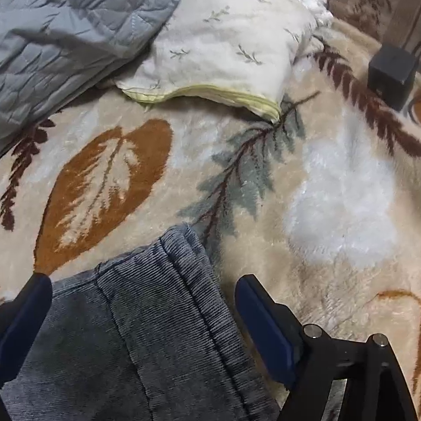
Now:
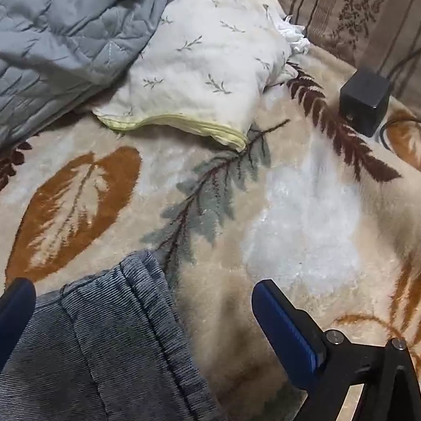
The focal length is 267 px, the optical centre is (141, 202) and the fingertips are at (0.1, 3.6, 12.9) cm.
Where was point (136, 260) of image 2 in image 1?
[177, 234]
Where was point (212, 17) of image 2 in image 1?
out of view
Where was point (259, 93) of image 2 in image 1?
[290, 64]
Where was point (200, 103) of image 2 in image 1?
[232, 74]
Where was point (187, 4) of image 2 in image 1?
out of view
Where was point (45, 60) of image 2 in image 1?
[66, 34]
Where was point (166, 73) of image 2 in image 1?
[194, 44]
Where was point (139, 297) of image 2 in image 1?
[182, 273]
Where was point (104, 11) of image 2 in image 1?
out of view
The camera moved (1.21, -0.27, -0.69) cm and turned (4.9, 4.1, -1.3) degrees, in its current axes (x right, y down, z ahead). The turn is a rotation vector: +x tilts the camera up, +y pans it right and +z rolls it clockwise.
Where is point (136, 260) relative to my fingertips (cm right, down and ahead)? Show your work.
Same point in image 1: (177, 234)
Lens distortion: small
Without the rotation = (177, 234) rotated by (-4.9, -4.1, 1.3) degrees = (157, 258)
Disparity in x = 157 − 136 = 21 px
Pixels from centre = 157 − 141 = 16 px
Depth = (focal length × move right − pixels from centre × move ahead) ÷ disparity = (267 × 1.21 − 16 × (-0.69)) ÷ 21 = (323.07 − (-11.04)) ÷ 21 = 334.11 ÷ 21 = 15.9 cm
Right of the camera = (x − centre x) × depth ÷ focal length = (136 − 141) × 15.9 ÷ 267 = -0.3 cm
Down from the camera = (y − centre y) × depth ÷ focal length = (260 − 202) × 15.9 ÷ 267 = 3.5 cm
From the fingertips = (right, down, depth) − fingertips = (-0.3, 3.5, 15.9) − (0.1, 3.6, 12.9) = (-0.4, -0.1, 3.0) cm
Between the fingers? no
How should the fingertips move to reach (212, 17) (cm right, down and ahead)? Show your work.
Same point in image 1: out of view, so can't triangulate
Depth by eye ≈ 20.8 cm
Right of the camera ≈ 7.0 cm
Down from the camera ≈ -18.1 cm
From the fingertips = (right, down, depth) − fingertips = (7.0, -18.1, 20.8) − (0.1, 3.6, 12.9) = (6.9, -21.7, 7.9) cm
Between the fingers? no
